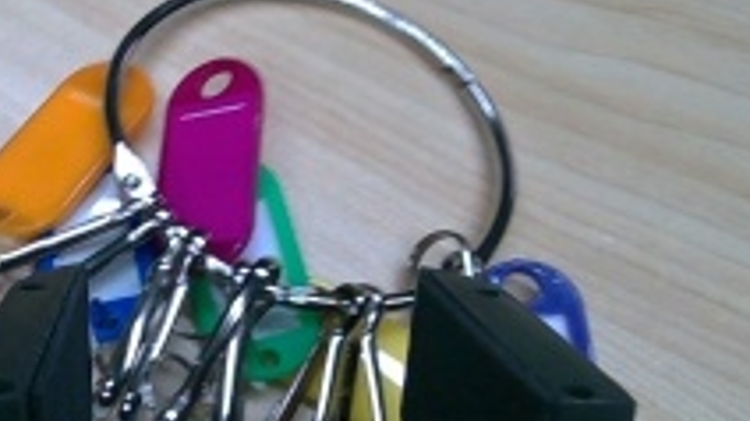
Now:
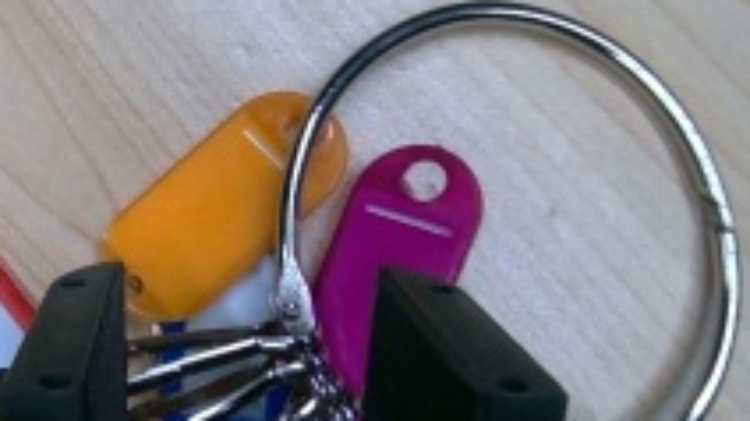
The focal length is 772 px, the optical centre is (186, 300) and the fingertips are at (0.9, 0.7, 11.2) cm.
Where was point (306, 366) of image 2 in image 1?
[156, 222]
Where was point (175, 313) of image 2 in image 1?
[39, 221]
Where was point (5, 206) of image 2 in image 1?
out of view
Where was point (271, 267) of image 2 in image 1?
[111, 170]
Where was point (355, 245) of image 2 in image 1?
[181, 146]
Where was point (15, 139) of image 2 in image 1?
out of view
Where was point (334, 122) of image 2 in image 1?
[133, 70]
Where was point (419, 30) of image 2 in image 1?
[182, 3]
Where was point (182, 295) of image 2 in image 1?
[43, 209]
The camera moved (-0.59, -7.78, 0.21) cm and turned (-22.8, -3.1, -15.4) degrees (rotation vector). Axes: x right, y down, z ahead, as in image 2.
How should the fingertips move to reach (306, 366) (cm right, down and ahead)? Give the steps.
In image 1: (156, 222)
Lens distortion: small
Corrected for the turn = (156, 222) rotated by (22.8, 3.1, 15.4) degrees = (267, -116)
Disparity in y = -116 - 366 = -482 px
Pixels from centre = -116 - 300 = -416 px
Depth = (focal length · move down - pixels from centre · move ahead) / disparity = (772 · (-7.78) - (-416) · 0.21) / (-482) = (-6006.16 - (-87.36)) / (-482) = -5918.8 / (-482) = 12.3 cm
Right of the camera = (x - centre x) · depth / focal length = (306 - 186) · 12.3 / 772 = 1.9 cm
Down from the camera = (y - centre y) · depth / focal length = (366 - 300) · 12.3 / 772 = 1.1 cm
From the fingertips = (right, down, depth) - fingertips = (1.9, 1.1, 12.3) - (0.9, 0.7, 11.2) = (1.0, 0.4, 1.1) cm
Would closing now pinch that exact spot? maybe
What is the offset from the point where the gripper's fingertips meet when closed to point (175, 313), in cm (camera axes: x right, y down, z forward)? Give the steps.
In image 1: (39, 221)
Lens distortion: small
Corrected for the turn = (39, 221) rotated by (22.8, 3.1, 15.4) degrees = (139, -153)
Disparity in y = -153 - 313 = -466 px
Pixels from centre = -153 - 300 = -453 px
Depth = (focal length · move down - pixels from centre · move ahead) / disparity = (772 · (-7.78) - (-453) · 0.21) / (-466) = (-6006.16 - (-95.13)) / (-466) = -5911.03 / (-466) = 12.7 cm
Right of the camera = (x - centre x) · depth / focal length = (175 - 186) · 12.7 / 772 = -0.2 cm
Down from the camera = (y - centre y) · depth / focal length = (313 - 300) · 12.7 / 772 = 0.2 cm
From the fingertips = (right, down, depth) - fingertips = (-0.2, 0.2, 12.7) - (0.9, 0.7, 11.2) = (-1.1, -0.5, 1.5) cm
Would closing now pinch that exact spot? no
